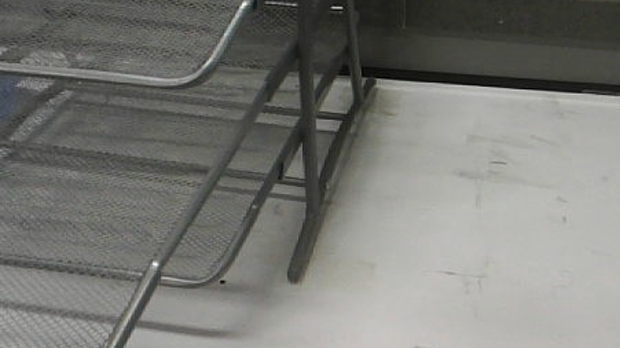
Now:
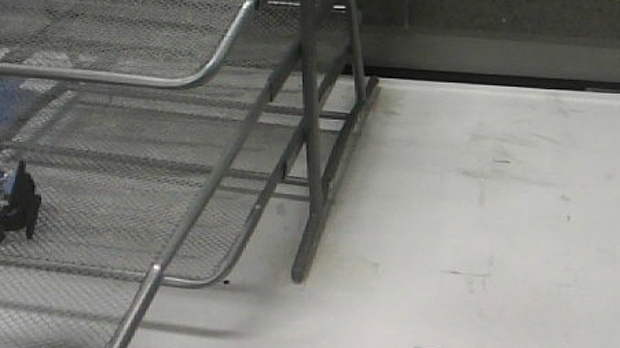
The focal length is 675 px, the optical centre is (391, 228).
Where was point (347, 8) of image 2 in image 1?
[344, 9]
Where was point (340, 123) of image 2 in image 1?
[337, 123]
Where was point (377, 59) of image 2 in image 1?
[374, 60]
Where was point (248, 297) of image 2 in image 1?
[244, 297]
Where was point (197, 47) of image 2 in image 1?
[194, 47]
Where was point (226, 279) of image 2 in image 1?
[222, 279]
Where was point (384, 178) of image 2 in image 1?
[381, 178]
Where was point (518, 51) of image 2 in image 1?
[515, 53]
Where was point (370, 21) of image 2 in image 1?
[367, 22]
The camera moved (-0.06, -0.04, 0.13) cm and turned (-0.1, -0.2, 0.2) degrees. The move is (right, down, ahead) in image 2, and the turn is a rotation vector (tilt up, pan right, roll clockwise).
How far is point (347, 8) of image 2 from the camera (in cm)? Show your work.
Same point in image 1: (344, 9)
Lens distortion: small
With the camera's turn undone = (344, 9) rotated by (0.1, 0.2, -0.2) degrees = (346, 8)
Parallax in x = 346 - 347 = -1 px, too small to triangulate
Depth by eye ~ 53.5 cm
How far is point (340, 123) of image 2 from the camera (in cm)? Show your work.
Same point in image 1: (337, 123)
Lens distortion: small
With the camera's turn undone = (337, 123) rotated by (0.1, 0.2, -0.2) degrees = (339, 122)
Parallax in x = 339 - 340 = -1 px, too small to triangulate
Depth by eye ~ 60.1 cm
